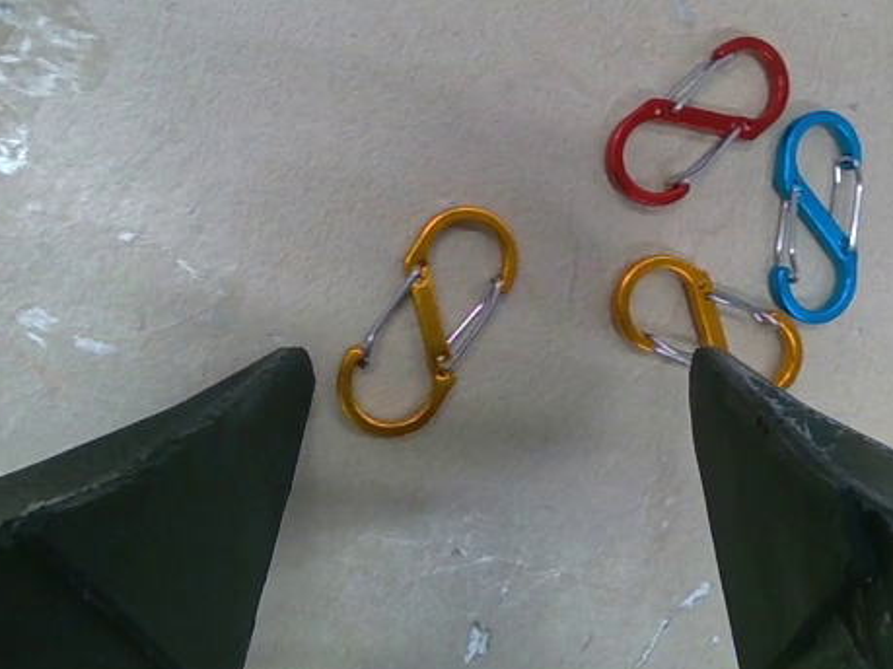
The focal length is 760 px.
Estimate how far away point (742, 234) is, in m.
0.182
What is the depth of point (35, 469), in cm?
8.6
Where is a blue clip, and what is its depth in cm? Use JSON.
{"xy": [798, 201], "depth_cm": 18.0}
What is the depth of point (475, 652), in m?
0.166
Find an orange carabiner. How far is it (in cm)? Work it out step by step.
Position in the image: (444, 349)
Opposite edges: (364, 428), (493, 215)
Span in pixels = sqrt((493 - 364)^2 + (428 - 215)^2) = 249 px
Actual span: about 5.1 cm
Distance from the camera = focal length * actual span / span in pixels = 760 * 5.1 / 249 = 15.6 cm
